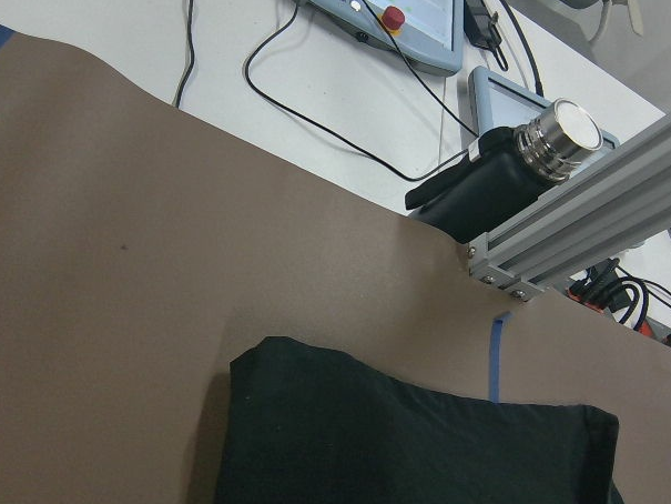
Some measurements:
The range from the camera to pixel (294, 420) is 30.3 centimeters.
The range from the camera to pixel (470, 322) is 40.8 centimeters.
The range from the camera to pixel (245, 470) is 27.7 centimeters.
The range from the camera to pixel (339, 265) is 37.2 centimeters.
